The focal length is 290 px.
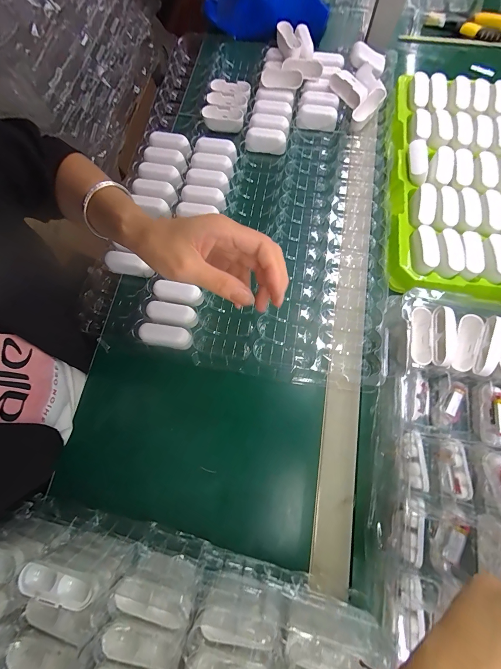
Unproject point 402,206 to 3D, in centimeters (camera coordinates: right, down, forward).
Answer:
(21.5, -18.2, 41.0)

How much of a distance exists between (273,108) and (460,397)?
49.5 cm

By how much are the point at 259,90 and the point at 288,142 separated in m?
0.110

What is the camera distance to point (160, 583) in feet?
0.821

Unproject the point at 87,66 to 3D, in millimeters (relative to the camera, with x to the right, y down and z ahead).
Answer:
(-403, -662, 716)

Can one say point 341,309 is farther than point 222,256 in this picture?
Yes

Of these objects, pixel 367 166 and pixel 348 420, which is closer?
pixel 348 420

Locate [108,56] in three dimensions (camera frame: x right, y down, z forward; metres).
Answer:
(-0.389, -0.763, 0.793)

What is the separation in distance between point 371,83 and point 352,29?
0.793 feet

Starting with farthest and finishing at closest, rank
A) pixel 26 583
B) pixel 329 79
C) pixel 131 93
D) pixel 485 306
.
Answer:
pixel 131 93 > pixel 329 79 > pixel 485 306 > pixel 26 583

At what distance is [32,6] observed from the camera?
1.835 feet

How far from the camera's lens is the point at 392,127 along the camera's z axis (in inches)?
17.78

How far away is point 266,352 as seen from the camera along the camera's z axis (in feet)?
1.216

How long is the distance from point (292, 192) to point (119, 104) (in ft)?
2.535

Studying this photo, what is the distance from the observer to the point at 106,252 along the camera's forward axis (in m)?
0.393

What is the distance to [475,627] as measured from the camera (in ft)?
0.602

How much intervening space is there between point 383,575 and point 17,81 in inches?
40.95

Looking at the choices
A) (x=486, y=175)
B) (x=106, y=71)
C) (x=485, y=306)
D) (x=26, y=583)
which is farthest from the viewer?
(x=106, y=71)

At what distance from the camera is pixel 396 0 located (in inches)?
23.27

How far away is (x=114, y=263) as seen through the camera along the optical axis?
39.0 cm

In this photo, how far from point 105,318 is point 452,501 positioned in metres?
0.462

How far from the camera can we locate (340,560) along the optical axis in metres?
0.304

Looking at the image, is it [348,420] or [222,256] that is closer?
[222,256]
